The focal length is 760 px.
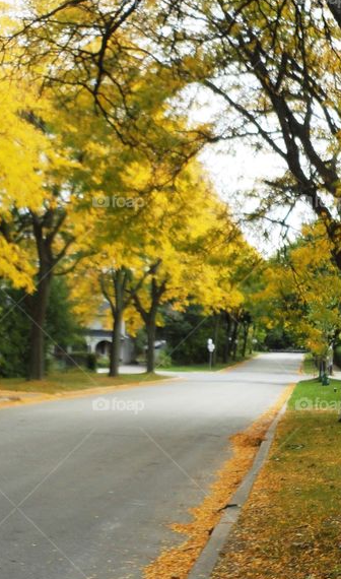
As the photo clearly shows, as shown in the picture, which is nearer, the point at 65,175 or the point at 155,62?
the point at 155,62

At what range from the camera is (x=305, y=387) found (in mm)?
32701

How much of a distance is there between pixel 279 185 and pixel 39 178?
27.9 ft

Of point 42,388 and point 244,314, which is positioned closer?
point 42,388

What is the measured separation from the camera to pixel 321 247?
45.3ft

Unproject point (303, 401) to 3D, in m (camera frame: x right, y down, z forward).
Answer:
(4.20, 3.54, 23.41)

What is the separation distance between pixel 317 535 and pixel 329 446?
603 centimetres

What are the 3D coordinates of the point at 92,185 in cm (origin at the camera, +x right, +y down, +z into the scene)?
(-177, -236, 1761)

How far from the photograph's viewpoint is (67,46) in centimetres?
892

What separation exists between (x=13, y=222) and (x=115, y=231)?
1392 centimetres

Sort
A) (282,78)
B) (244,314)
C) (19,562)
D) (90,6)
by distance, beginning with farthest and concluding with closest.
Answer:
1. (244,314)
2. (282,78)
3. (90,6)
4. (19,562)

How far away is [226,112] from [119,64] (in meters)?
5.05

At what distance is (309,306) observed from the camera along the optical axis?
2031cm

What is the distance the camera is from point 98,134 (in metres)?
13.7

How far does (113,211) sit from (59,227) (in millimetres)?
12495

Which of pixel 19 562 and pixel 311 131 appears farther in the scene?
pixel 311 131

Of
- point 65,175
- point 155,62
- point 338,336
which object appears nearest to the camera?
point 155,62

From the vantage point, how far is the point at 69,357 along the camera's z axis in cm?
3946

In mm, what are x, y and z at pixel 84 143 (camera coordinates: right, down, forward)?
(-1852, -3137, 16781)

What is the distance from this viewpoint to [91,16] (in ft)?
29.9

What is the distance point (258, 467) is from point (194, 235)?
910 cm

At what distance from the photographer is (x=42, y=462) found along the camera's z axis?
10.7 m

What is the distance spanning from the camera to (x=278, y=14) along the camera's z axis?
872cm
